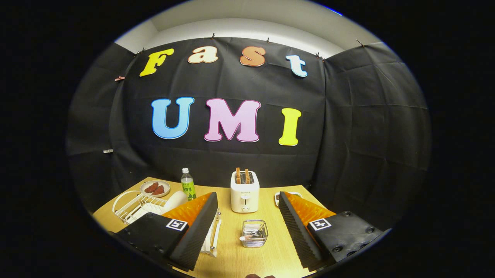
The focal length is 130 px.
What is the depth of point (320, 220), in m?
0.06
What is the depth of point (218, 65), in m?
0.71
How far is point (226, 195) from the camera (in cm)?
65.3
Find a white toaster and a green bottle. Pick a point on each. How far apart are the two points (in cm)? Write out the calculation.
White toaster: at (244, 191), depth ~ 46.1 cm
Green bottle: at (188, 184), depth ~ 49.7 cm
Offset in the image plane ~ 26.1 cm
Depth offset = 49.7 - 46.1 = 3.6 cm
Straight-line distance = sqrt(offset in the image plane**2 + depth offset**2) = sqrt(26.1**2 + 3.6**2) = 26.3 cm
